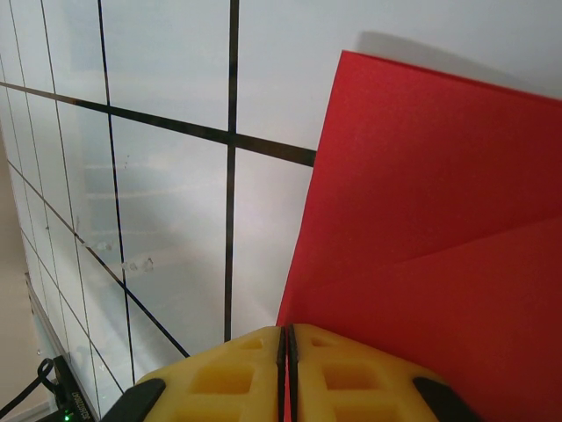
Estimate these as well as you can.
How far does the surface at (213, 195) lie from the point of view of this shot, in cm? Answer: I'd say 11.5 cm.
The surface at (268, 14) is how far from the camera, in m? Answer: Somewhere near 0.083 m.
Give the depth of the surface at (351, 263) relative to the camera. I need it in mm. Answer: It's roughly 77 mm from the lens.
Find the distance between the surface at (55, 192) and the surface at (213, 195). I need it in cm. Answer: That's roughly 24.1 cm.
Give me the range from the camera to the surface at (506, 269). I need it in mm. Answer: About 56 mm from the camera.
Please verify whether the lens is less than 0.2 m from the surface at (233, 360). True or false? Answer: True
